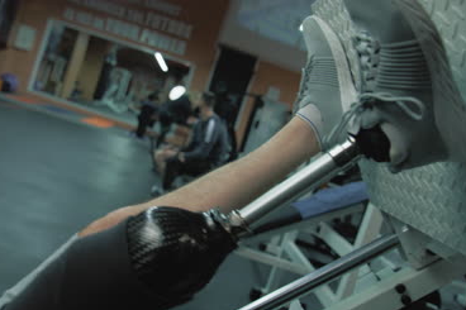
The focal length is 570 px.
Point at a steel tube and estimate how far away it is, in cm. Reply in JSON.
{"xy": [303, 180], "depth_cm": 87.8}
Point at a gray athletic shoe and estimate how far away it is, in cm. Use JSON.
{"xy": [324, 80], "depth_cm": 99.1}
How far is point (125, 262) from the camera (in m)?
0.793
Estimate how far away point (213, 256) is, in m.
0.818
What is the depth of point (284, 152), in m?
0.967
